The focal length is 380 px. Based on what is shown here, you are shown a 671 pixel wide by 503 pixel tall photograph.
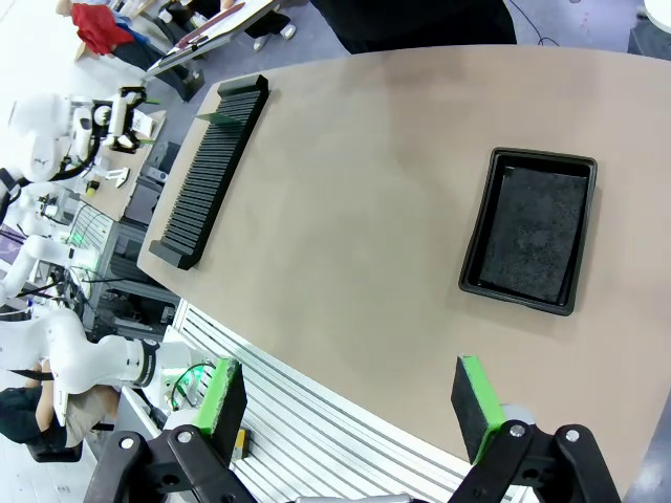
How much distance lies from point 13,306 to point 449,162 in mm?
3165

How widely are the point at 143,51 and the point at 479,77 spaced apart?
2855 millimetres

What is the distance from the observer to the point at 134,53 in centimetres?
230.9

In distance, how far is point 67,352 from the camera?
656 mm

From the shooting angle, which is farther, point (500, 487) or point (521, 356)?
point (521, 356)

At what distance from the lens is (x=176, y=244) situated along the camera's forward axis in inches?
32.87

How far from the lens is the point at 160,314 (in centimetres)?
229.9

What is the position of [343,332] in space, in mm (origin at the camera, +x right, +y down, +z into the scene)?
(9, 108, 542)

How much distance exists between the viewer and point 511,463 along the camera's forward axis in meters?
0.081

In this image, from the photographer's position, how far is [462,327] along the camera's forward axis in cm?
44.2

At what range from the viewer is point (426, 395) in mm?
445

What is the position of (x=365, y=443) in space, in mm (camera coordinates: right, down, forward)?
(52, 342, 638)

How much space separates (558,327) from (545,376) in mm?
58

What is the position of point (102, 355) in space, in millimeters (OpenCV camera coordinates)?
(-546, 227, 742)

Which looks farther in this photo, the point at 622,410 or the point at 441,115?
the point at 441,115

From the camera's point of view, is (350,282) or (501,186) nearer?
(501,186)

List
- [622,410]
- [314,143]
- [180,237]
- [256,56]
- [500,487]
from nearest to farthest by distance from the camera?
[500,487] → [622,410] → [314,143] → [180,237] → [256,56]

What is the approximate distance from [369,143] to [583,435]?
1.895ft

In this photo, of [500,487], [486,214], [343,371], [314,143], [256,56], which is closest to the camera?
[500,487]

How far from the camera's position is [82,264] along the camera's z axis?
1589 mm

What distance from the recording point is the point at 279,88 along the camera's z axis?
0.815 metres

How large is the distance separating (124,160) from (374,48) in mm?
1628

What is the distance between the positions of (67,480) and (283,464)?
2823mm
